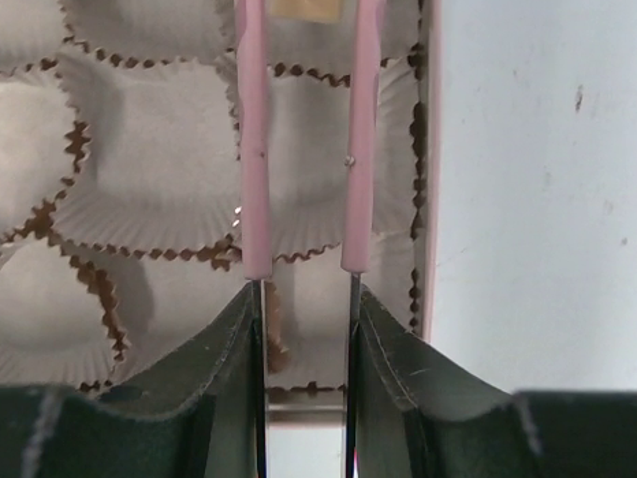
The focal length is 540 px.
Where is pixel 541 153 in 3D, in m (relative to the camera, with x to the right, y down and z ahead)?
(0.088, -0.034, 0.211)

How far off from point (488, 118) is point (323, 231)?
80 millimetres

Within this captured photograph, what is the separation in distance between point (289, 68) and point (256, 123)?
0.068 meters

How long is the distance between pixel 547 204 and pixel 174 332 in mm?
157

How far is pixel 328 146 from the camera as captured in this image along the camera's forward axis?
0.596 feet

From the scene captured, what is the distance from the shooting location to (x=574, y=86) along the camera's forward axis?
0.203 meters

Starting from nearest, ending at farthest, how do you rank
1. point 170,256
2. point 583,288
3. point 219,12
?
1. point 219,12
2. point 170,256
3. point 583,288

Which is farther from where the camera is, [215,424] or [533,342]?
[533,342]

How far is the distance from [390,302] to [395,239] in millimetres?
24

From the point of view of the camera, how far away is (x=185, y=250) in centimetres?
18.9

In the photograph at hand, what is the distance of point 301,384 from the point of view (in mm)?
200

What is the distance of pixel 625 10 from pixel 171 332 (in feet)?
0.683

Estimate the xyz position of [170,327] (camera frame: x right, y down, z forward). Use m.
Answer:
(-0.057, 0.034, 0.204)

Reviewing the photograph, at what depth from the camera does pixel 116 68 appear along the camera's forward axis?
0.561ft

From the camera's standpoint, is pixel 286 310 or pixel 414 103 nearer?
pixel 414 103

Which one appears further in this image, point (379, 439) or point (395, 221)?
point (395, 221)

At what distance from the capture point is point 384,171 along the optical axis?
184 mm

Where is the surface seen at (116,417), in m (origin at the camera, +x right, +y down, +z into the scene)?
(-0.016, 0.014, 0.042)

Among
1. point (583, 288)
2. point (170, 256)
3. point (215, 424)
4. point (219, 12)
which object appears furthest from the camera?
point (583, 288)

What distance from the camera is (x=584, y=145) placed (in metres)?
0.209

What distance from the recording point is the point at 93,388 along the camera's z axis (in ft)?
0.671

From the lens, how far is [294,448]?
0.252 meters
